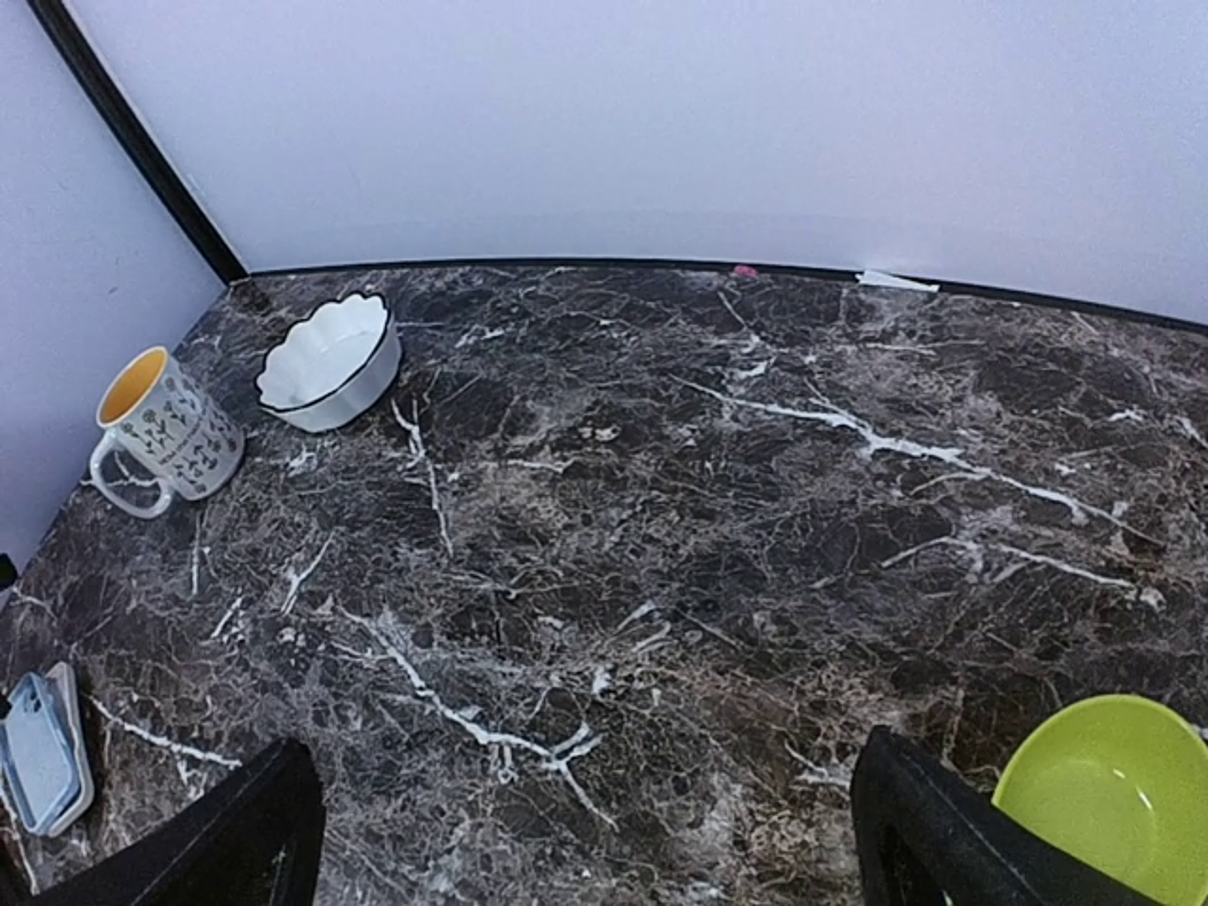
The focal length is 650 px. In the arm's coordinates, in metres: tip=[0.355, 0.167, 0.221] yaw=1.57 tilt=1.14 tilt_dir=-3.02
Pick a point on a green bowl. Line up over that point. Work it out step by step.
Green bowl: pixel (1108, 778)
Going straight down, the gripper lands at: (714, 853)
Offset right in the image: about 0.184 m
Offset up in the image: about -0.006 m, ignoring height (the point only appears above the landing spot because of the viewpoint)
Image right, in the arm's axes = (cos(yaw), sin(yaw)) = (cos(1.57), sin(1.57)) = (0.001, 1.000)
Image up, in the arm's axes = (-sin(yaw), cos(yaw)) = (-1.000, 0.001)
Move = offset right * image right + offset up * image up = 0.184 * (0.001, 1.000) + (-0.006) * (-1.000, 0.001) = (0.006, 0.184) m
New position = tip + move = (0.355, 0.167) + (0.006, 0.184) = (0.361, 0.351) m
Distance to move = sqrt(0.006^2 + 0.184^2) = 0.184 m
Lined up already (within 0.02 m)? 0.184 >= 0.02, so no
